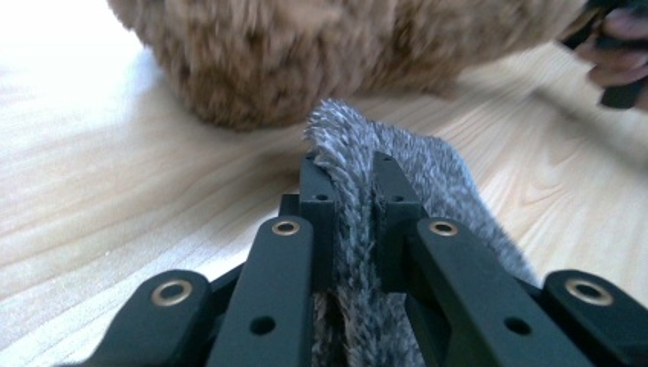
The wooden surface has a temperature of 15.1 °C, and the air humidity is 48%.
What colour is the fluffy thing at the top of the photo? Brown
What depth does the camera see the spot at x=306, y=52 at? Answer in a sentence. The spot at x=306, y=52 appears at a camera distance of 6.4 in.
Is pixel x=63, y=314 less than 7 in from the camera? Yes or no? yes
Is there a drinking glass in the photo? No, there is no drinking glass in view.
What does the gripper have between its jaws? It is gripping a piece of grey, fuzzy fabric.
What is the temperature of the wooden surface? 15.1 °C
